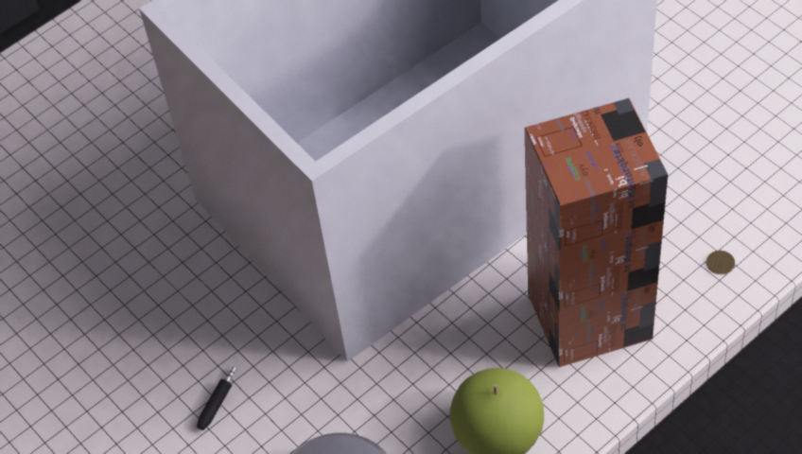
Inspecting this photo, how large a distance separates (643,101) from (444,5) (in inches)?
7.63

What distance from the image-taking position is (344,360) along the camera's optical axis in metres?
1.206

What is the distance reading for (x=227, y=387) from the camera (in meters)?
1.192

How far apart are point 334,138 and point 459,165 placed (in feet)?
0.717

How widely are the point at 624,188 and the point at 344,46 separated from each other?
33.4 centimetres

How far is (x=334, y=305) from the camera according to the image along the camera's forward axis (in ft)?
3.770

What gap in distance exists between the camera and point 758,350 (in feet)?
6.879

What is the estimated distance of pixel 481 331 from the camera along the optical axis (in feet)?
3.978

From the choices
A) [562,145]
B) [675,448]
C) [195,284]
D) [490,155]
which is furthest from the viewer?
[675,448]

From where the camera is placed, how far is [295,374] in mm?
1203

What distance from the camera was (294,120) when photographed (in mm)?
1305

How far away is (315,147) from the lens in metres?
1.323

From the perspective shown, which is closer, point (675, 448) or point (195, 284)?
point (195, 284)

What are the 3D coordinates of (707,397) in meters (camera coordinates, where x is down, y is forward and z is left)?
(0.215, 2.062, -0.386)

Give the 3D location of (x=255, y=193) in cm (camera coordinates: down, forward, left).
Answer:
(-2.4, 115.0, 10.2)

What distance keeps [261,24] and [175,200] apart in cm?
18.0

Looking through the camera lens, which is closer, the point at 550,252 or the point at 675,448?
the point at 550,252
